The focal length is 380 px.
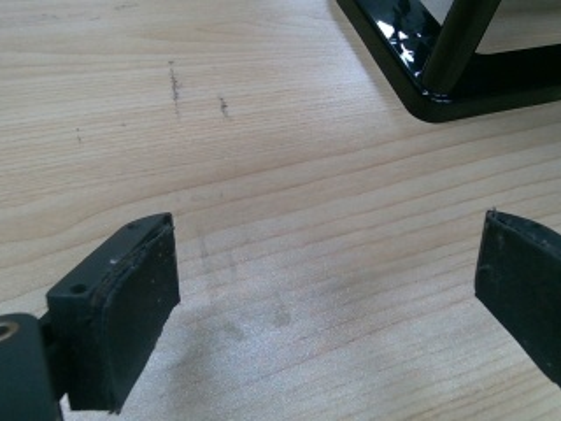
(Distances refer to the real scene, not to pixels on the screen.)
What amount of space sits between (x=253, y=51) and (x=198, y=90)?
0.040 metres

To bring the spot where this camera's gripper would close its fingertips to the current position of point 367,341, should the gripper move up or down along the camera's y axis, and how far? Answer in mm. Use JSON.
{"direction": "down", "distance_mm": 35}

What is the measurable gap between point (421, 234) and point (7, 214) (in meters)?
0.156

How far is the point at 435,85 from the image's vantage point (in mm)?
168

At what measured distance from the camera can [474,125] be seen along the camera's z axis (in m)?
0.180

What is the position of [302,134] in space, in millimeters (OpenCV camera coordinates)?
(10, -34, 171)

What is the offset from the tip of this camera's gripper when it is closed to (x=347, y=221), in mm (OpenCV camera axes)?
(14, -3, 34)

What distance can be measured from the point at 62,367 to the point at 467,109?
183 mm

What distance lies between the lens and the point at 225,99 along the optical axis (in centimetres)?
18.0

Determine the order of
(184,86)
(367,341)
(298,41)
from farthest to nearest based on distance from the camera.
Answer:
(298,41) > (184,86) > (367,341)

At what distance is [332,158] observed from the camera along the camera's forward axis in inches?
6.45

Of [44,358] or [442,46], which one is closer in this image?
[44,358]

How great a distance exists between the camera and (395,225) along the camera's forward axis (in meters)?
0.148

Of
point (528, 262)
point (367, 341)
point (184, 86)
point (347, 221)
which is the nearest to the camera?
point (528, 262)

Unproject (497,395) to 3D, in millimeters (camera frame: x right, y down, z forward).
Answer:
(68, 58, 116)

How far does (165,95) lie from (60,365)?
142 mm

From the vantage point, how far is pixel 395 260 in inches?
5.49

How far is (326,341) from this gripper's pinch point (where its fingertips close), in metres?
0.036

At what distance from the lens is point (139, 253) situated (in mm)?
79

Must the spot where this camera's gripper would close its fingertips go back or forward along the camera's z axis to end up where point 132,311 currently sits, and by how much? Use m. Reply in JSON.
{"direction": "back", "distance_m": 0.039}

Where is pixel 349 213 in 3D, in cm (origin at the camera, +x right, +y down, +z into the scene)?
(2.7, 0.1, 15.0)

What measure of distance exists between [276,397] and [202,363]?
25mm

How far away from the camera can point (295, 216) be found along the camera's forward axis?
0.148 metres

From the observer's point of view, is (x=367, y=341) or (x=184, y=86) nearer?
(x=367, y=341)

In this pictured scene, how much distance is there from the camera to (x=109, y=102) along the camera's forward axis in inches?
6.91

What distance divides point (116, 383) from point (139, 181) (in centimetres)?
9.8
